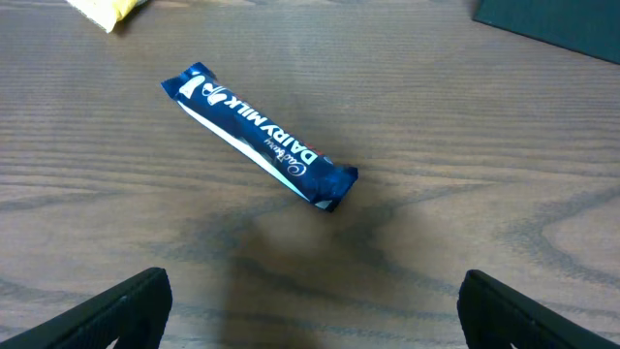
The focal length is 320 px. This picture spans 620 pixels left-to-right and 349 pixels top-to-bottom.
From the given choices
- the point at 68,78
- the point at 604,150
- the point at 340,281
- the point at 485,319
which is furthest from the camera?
the point at 68,78

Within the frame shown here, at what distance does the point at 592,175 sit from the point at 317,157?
0.193 meters

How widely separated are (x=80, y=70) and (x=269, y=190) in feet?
0.621

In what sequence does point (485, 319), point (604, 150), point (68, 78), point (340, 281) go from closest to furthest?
point (485, 319), point (340, 281), point (604, 150), point (68, 78)

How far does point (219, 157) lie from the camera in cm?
22.0

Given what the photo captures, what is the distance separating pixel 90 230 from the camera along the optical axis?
0.199 metres

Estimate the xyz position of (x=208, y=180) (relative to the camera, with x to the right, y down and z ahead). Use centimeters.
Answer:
(-7.0, 0.4, 21.3)

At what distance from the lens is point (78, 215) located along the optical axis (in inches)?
7.98

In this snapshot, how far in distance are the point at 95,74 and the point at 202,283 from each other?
0.192 metres

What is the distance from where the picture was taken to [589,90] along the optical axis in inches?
9.66

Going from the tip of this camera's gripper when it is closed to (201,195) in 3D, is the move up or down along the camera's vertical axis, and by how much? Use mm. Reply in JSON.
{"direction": "up", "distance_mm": 20}

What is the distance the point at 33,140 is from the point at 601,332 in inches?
15.19

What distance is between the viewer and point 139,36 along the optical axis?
10.47 inches

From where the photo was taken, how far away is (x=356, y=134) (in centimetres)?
22.8

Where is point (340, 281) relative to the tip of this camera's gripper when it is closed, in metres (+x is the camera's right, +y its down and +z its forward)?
(0.018, 0.030, 0.092)

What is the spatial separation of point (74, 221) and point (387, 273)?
20.2 centimetres

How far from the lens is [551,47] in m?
0.264

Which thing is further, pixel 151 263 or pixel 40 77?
pixel 40 77

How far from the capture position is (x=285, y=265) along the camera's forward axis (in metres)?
0.191

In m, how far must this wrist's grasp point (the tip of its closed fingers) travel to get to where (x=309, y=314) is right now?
0.096

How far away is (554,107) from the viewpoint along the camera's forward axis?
23.9 cm

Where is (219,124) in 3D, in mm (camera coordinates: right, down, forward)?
(-63, -34, 213)

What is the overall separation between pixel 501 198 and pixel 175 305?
8.51 inches

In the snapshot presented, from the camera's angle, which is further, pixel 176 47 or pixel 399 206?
pixel 176 47

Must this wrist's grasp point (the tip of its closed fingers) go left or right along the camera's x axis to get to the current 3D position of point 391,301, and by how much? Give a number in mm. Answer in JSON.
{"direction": "right", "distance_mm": 47}

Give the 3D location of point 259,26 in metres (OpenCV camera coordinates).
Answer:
(-0.046, -0.128, 0.271)

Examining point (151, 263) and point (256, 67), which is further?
point (256, 67)
